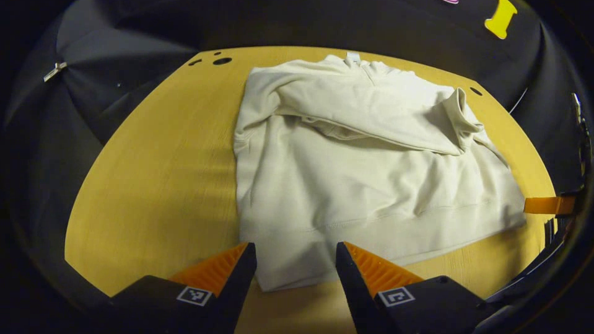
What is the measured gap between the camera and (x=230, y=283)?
8.4 centimetres

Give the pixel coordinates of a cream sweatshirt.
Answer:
(359, 179)

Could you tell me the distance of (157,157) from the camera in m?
0.24

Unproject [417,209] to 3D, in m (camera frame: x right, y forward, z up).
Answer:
(0.133, 0.186, -0.055)

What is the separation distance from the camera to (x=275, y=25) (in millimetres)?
419

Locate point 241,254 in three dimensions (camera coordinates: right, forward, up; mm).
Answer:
(-38, 120, -69)

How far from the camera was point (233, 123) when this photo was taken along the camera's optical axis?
28.1 centimetres

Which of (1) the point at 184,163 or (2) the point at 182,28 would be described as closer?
(1) the point at 184,163

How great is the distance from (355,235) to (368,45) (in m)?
0.60

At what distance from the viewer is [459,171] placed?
208mm

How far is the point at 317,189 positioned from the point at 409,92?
1.074 feet

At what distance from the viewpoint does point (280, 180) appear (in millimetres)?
215

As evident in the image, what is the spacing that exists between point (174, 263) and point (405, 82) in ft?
1.81

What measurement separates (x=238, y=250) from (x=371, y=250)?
0.393 ft

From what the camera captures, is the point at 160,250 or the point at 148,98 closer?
the point at 160,250

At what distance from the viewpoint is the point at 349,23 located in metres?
0.40

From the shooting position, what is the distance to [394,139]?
0.745ft

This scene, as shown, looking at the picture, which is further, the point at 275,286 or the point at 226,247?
the point at 226,247
